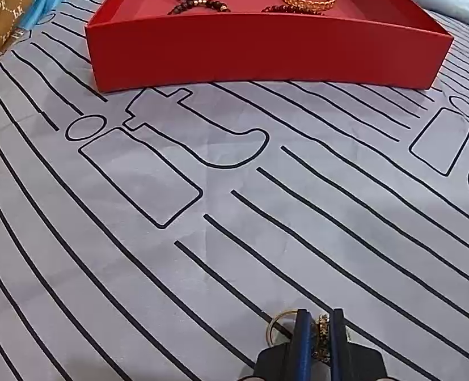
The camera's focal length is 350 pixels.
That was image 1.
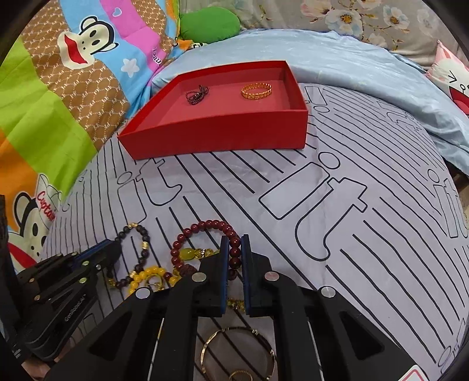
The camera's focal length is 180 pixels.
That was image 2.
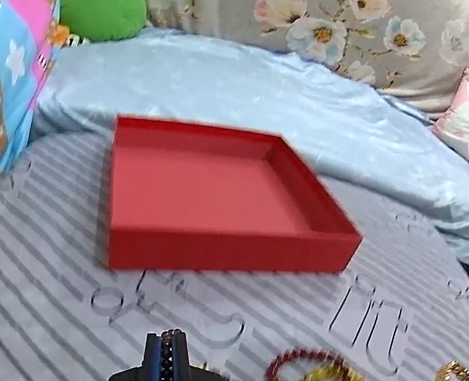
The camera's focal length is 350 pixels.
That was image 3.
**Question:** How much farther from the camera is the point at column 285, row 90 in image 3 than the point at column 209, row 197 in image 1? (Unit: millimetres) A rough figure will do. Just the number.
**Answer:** 690

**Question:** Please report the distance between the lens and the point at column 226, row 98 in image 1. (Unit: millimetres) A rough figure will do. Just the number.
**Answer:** 211

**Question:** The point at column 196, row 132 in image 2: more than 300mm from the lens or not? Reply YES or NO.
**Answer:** NO

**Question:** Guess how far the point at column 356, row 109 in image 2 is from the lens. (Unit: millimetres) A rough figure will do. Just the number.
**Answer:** 230

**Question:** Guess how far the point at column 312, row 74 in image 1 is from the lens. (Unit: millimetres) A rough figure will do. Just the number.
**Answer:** 221

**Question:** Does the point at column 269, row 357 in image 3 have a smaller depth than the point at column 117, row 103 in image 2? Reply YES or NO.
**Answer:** YES

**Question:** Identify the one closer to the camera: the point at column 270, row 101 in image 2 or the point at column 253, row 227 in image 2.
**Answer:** point at column 253, row 227 in image 2

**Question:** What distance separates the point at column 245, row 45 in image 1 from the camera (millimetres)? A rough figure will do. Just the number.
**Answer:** 201

